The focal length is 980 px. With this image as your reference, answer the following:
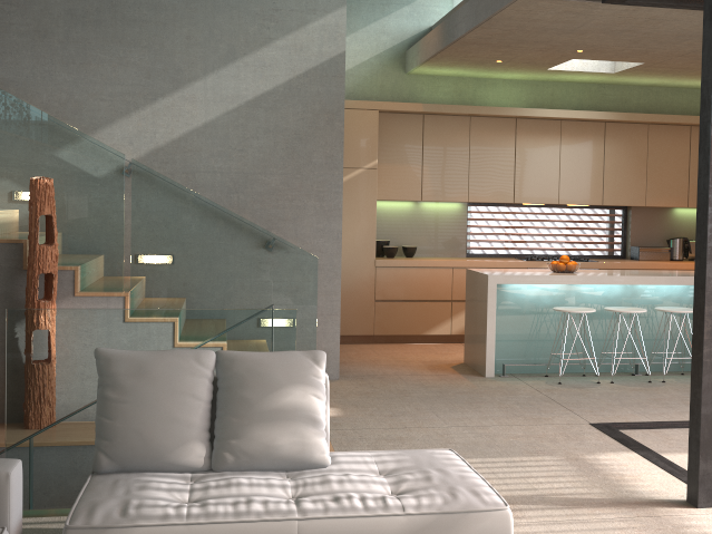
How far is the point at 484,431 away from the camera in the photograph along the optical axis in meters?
6.53

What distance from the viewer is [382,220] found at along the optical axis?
11053 millimetres

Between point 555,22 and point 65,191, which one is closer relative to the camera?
point 65,191

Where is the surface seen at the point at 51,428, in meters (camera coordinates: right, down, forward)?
(-1.41, 0.75, 4.74)

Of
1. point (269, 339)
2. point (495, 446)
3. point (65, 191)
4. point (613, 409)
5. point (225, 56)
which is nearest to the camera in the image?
point (269, 339)

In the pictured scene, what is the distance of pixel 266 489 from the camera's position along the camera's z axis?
3.83m

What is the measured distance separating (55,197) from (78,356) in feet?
7.50

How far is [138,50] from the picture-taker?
316 inches

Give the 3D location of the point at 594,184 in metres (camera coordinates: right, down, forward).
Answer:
(2.69, -0.93, 10.95)

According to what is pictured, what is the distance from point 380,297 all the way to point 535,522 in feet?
19.4

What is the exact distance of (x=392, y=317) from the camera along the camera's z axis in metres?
10.5

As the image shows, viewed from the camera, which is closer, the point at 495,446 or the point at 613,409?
the point at 495,446

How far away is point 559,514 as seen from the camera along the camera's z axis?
4.80 m

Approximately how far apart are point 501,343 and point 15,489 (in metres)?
5.82

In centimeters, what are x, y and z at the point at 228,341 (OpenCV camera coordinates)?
(-61, 36, 482)

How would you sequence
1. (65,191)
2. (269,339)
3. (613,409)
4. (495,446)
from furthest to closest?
(613,409)
(65,191)
(495,446)
(269,339)

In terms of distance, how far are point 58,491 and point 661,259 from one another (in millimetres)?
8254

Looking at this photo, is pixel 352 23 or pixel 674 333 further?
pixel 352 23

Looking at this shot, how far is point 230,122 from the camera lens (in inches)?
321

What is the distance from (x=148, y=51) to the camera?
8.03 meters

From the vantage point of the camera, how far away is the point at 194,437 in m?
4.10

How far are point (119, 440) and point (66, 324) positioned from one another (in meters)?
0.89

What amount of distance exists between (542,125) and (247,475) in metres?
7.60
